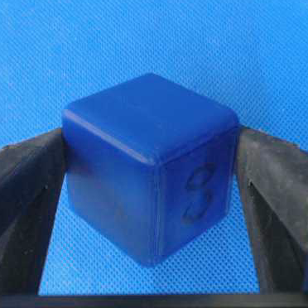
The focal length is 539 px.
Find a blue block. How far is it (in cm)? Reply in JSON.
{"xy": [150, 176], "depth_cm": 12.7}
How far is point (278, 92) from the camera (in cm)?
21.1
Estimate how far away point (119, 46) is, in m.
0.218
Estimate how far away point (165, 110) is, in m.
0.145
